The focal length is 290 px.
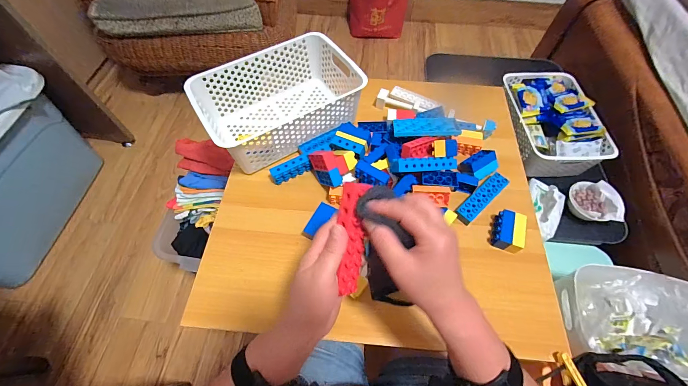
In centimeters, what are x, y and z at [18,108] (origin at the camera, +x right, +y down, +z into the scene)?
(-94.2, -24.5, 84.7)

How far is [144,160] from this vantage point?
4.022ft

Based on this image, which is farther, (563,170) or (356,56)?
(356,56)

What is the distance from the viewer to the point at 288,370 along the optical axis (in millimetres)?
294

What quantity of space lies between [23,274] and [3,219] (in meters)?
0.217

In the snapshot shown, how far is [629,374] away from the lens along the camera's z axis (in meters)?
0.461

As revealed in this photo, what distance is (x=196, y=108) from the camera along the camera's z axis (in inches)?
21.13

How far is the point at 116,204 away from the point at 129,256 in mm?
249

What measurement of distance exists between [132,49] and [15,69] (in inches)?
14.02

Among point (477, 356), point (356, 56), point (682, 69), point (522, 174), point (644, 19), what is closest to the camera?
point (477, 356)

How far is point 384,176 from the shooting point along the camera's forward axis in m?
0.522

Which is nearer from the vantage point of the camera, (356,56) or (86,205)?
(86,205)

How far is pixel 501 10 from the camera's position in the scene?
1724mm

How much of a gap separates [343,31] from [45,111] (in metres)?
1.374

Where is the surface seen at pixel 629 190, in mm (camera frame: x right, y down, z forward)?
(750, -7, 770)

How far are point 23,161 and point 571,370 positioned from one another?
4.682ft

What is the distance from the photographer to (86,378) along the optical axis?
0.844m

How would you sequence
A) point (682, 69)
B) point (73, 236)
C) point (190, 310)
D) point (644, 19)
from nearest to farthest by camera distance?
point (190, 310) → point (682, 69) → point (644, 19) → point (73, 236)

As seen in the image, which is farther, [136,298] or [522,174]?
[136,298]

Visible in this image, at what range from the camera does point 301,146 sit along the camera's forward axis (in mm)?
609

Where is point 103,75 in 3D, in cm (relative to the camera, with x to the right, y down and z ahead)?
(-117.2, -57.2, 142.7)

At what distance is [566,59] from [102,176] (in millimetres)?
1827

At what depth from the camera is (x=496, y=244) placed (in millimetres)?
512
